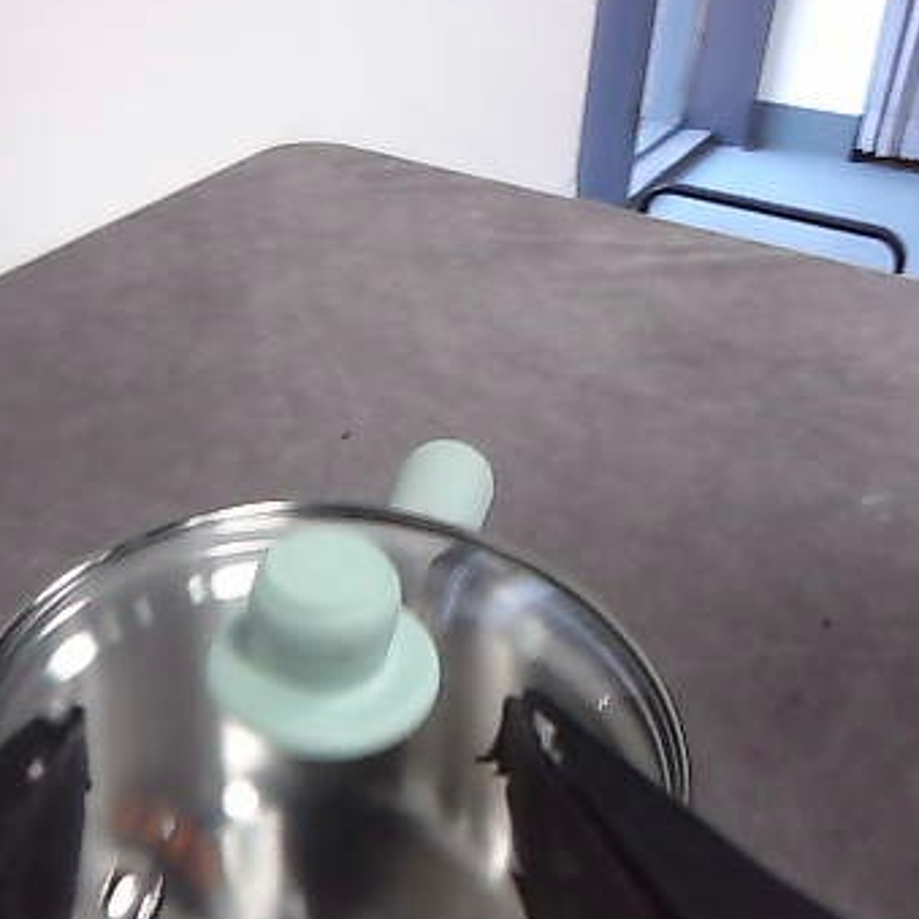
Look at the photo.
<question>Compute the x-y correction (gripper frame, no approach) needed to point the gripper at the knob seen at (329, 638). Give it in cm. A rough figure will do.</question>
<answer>right: 1; down: 5</answer>
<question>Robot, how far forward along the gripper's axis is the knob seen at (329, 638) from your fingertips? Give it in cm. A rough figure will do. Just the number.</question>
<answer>11</answer>
